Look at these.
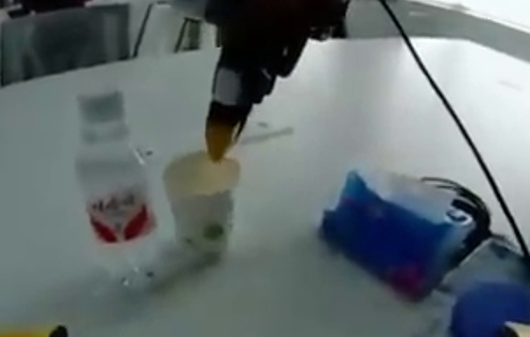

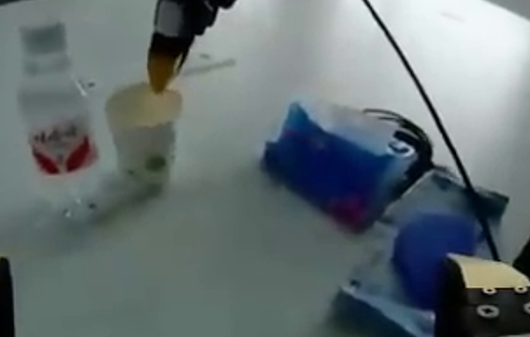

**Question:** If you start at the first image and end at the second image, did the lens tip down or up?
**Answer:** down

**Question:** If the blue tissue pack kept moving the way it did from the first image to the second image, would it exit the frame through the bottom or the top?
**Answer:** the top

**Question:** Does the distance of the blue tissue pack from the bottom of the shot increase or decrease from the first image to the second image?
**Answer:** increase

